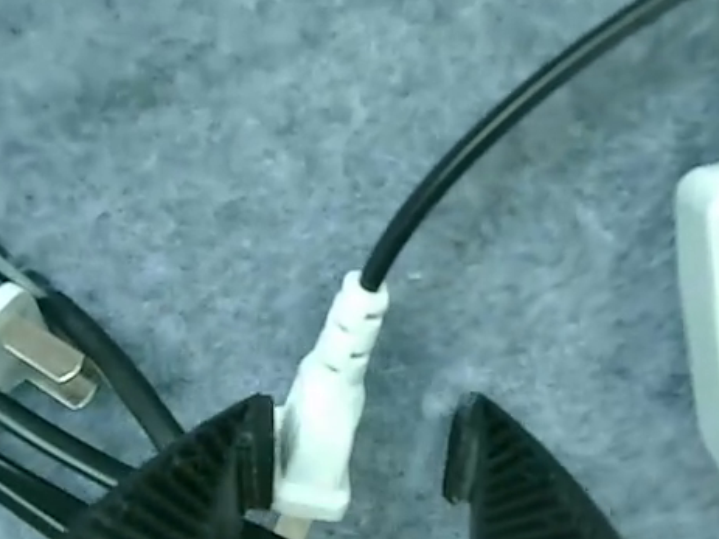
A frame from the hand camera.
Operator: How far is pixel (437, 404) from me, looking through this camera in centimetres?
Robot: about 13.3 cm
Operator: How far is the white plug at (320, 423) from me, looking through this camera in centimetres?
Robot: about 12.6 cm
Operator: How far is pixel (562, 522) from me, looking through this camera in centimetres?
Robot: about 9.6 cm
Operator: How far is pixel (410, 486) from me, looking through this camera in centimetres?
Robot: about 13.9 cm
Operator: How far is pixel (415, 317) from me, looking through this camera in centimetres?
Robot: about 13.0 cm
